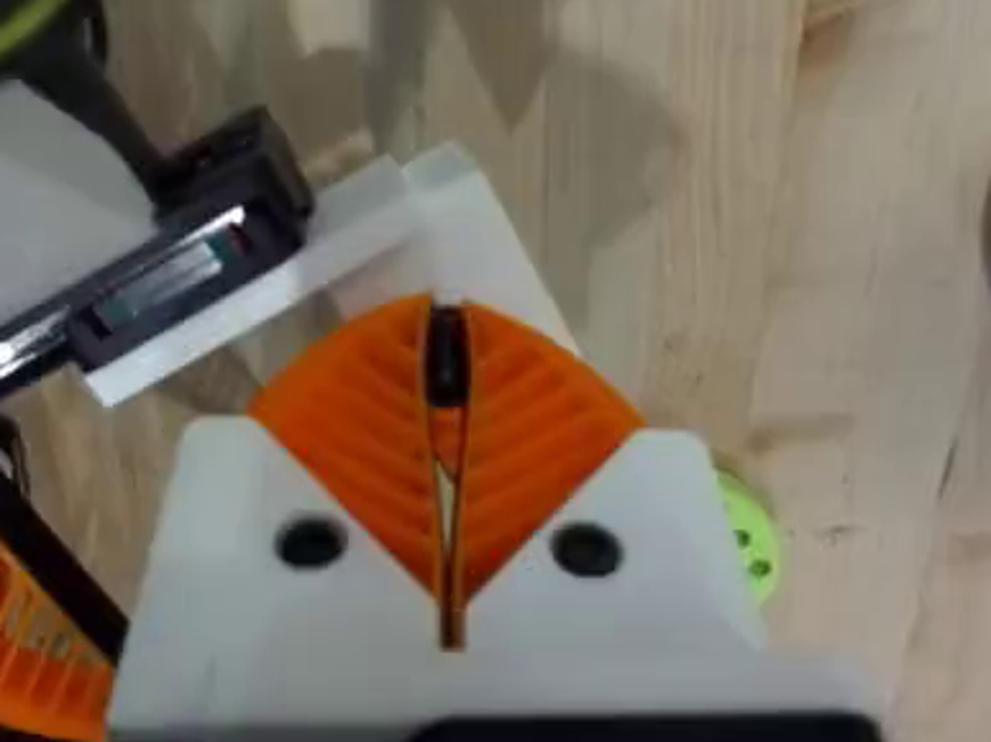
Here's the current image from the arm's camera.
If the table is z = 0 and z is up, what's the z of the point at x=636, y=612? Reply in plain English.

The point at x=636, y=612 is 27.0 cm above the table.

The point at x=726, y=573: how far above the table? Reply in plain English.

Measured up from the table, the point at x=726, y=573 is at 26.4 cm.

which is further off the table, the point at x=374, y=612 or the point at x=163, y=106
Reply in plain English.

Of the point at x=374, y=612 and the point at x=163, y=106, the point at x=374, y=612 is higher.

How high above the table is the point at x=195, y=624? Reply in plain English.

The point at x=195, y=624 is 27.5 cm above the table.

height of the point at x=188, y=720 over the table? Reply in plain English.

Measured up from the table, the point at x=188, y=720 is at 28.5 cm.

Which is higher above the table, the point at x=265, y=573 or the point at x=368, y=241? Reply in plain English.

The one that's higher is the point at x=265, y=573.

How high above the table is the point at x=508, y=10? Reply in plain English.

The point at x=508, y=10 is 0.0 cm above the table.

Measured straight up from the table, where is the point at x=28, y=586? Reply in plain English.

Relative to the table, the height of the point at x=28, y=586 is 18.5 cm.

